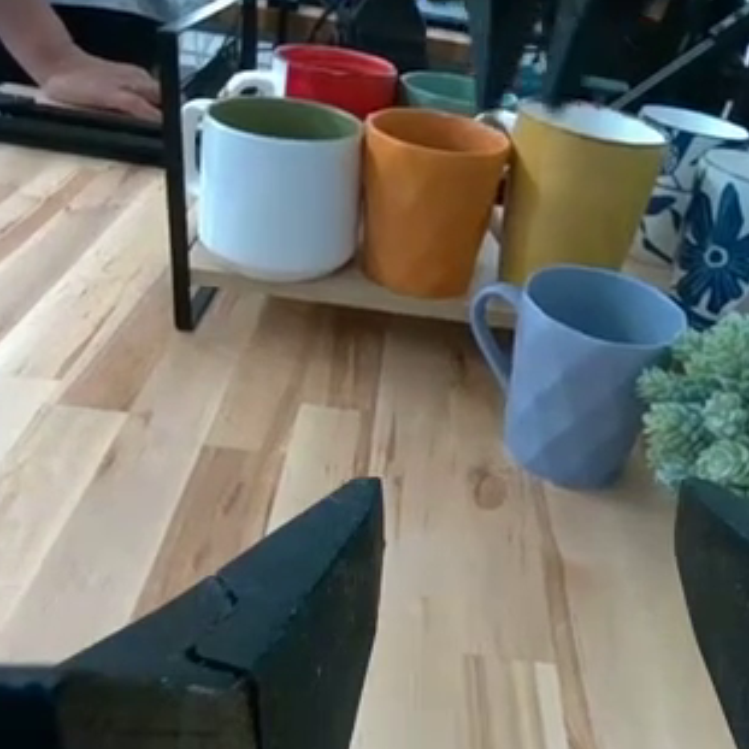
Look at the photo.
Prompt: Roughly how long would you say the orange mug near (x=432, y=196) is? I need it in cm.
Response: Estimated 12.4 cm.

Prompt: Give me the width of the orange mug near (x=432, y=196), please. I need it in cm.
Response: That'd be about 7.9 cm.

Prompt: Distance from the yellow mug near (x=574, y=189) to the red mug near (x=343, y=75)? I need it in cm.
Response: Estimated: 20.5 cm.

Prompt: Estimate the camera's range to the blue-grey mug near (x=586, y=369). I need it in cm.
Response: Its depth is about 39.1 cm.

